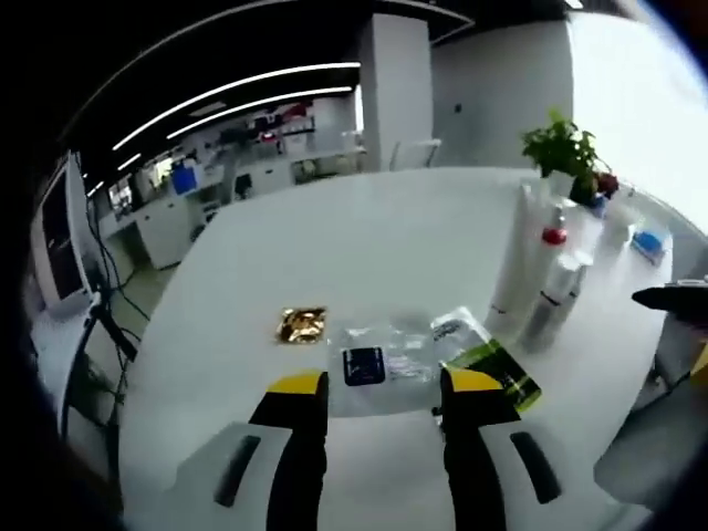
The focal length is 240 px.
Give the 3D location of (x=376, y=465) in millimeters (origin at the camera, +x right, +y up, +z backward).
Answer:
(-1, -172, -156)

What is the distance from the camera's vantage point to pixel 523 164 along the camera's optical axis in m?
2.058

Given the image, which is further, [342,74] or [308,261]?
[342,74]

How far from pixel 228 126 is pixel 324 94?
2.200 m

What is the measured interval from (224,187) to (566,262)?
7.684 feet

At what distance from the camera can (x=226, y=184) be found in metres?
1.682

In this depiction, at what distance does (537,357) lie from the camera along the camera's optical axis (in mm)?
225

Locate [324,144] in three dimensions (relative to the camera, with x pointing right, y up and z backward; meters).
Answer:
(-0.674, 1.636, -2.633)

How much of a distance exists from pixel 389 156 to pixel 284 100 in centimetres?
332.0

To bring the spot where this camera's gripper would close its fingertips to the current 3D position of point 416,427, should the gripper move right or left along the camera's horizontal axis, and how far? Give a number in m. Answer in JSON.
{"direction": "right", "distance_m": 0.040}

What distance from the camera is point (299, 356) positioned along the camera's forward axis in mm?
261

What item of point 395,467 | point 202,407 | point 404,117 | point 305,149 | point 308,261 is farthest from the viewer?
point 305,149

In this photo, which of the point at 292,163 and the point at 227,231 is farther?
the point at 292,163

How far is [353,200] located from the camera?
2.340 ft

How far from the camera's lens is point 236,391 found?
0.706 ft

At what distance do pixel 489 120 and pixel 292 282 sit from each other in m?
2.977

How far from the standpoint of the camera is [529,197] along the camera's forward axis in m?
0.173

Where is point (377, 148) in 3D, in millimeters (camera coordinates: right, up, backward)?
(6, 1426, -2449)

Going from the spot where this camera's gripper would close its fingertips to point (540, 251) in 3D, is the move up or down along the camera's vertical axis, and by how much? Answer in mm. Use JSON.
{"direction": "up", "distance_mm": 73}

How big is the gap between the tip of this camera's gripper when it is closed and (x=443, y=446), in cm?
13.3

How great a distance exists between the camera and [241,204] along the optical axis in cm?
87.0

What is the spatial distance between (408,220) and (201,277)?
0.510 m

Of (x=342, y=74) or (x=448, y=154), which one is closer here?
(x=448, y=154)

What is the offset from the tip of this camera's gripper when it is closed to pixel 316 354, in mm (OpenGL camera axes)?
(-70, -49, -139)

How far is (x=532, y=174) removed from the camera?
1.163 m

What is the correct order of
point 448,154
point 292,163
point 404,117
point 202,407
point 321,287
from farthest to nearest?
point 448,154 → point 404,117 → point 292,163 → point 321,287 → point 202,407

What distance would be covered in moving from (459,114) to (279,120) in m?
3.581
